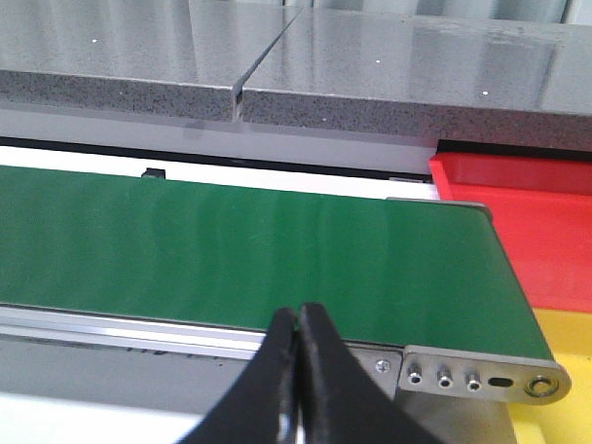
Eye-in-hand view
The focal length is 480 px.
Q: Which sits further from the lens, the surface at x=261, y=295 or the surface at x=79, y=233? Tell me briefly.
A: The surface at x=79, y=233 is deeper.
Q: What depth does the camera see the surface at x=285, y=269 at? Tell me briefly.
A: Maybe 0.290 metres.
Q: Which is closer: the surface at x=107, y=416, the surface at x=554, y=197? Tell me briefly.
A: The surface at x=107, y=416, by the look of it.
